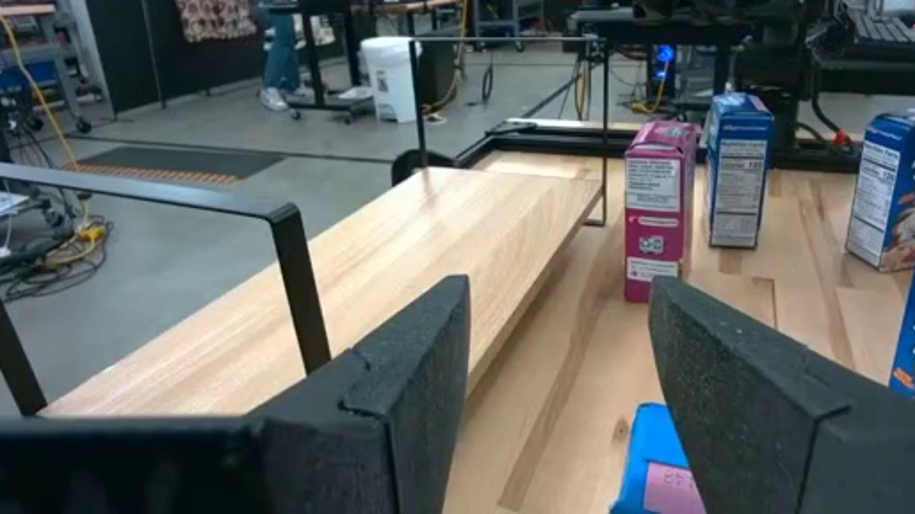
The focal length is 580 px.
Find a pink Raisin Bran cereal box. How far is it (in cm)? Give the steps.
Pixel: (664, 148)
Endpoints: (652, 277), (663, 121)
Size in pixels = sqrt((663 - 652)^2 + (277 - 121)^2) = 156 px
Actual size ≈ 11.5 cm
Distance from the camera = focal length * actual size / size in pixels = 580 * 11.5 / 156 = 42.8 cm
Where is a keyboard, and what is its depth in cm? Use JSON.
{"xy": [882, 41], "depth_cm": 96.0}
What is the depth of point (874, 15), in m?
1.26
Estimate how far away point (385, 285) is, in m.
0.39
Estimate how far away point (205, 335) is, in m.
0.34
